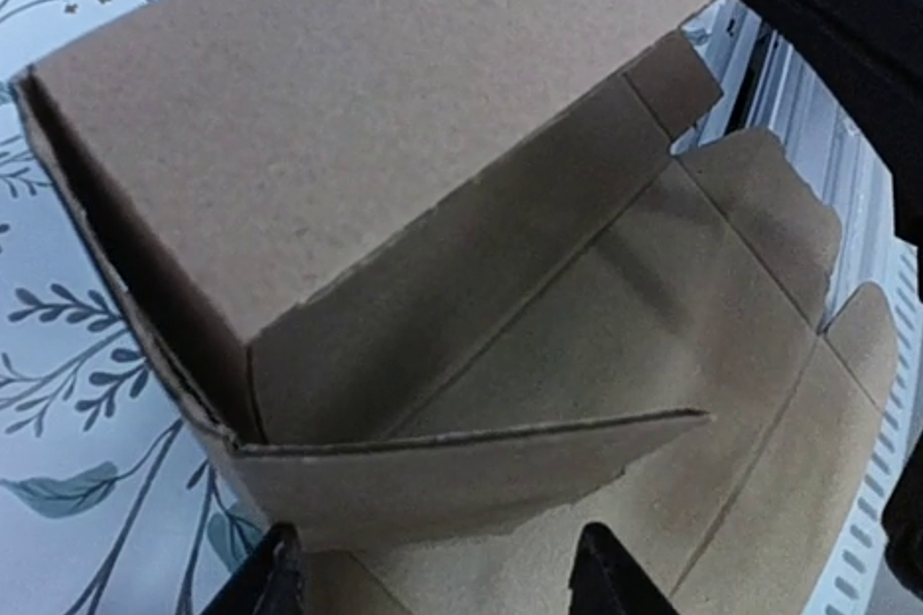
Prompt: How far left or right of the fingertips is the box at [407, 375] in m?
Response: left 0.008 metres

Prompt: Along the gripper's axis, how far is the box at [407, 375] ahead of the jaws?
(A) 0.070 metres (B) 0.039 metres
Response: A

